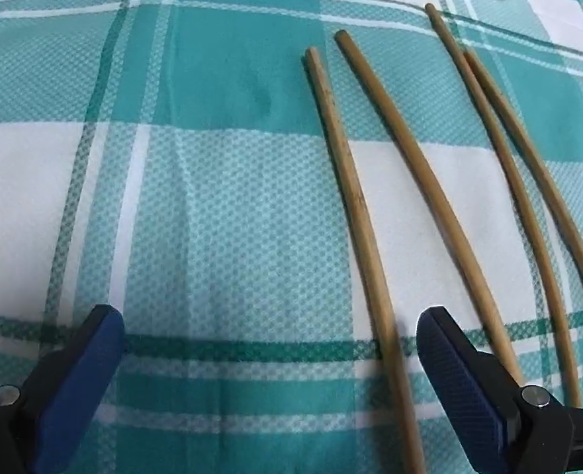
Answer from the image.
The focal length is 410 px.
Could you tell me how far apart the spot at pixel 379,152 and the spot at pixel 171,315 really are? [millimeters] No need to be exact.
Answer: 94mm
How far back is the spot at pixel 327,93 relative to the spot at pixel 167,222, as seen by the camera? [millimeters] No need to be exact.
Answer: 25mm
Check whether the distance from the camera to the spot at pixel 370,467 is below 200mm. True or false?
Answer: True
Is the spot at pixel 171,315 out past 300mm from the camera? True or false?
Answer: False
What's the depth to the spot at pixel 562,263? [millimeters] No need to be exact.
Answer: 148mm
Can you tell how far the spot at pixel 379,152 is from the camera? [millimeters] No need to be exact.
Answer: 150mm
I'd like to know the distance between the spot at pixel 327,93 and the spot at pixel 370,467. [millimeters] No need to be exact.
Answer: 134mm
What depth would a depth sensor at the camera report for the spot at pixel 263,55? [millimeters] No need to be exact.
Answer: 158mm
